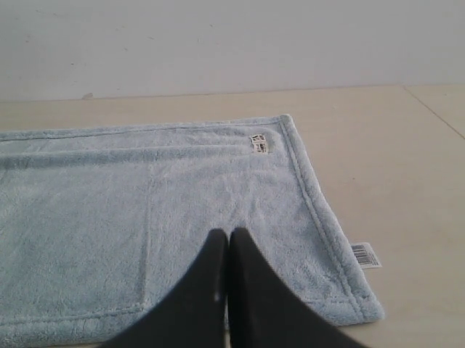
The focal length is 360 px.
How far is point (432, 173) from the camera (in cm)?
44.8
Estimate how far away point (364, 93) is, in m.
0.659
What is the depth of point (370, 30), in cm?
63.1
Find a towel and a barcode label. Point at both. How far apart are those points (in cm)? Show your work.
Towel: at (130, 209), depth: about 40.2 cm
Barcode label: at (364, 255), depth: about 34.2 cm
Gap in the image plane: about 24.1 cm
Depth gap = 40.2 - 34.2 = 6.0 cm
Distance = sqrt(gap in the image plane^2 + depth gap^2) = sqrt(24.1^2 + 6.0^2) = 24.8 cm
